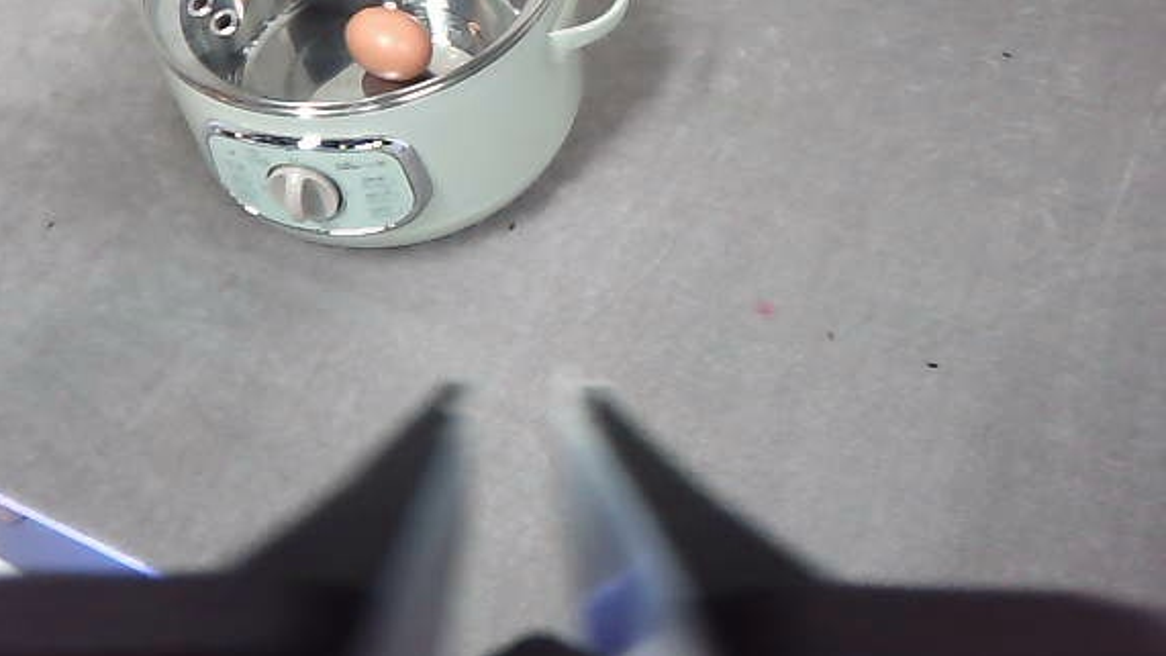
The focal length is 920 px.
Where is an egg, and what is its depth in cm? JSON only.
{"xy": [386, 41], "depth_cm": 52.1}
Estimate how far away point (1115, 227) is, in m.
0.520
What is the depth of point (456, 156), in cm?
48.6
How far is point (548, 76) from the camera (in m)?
0.502
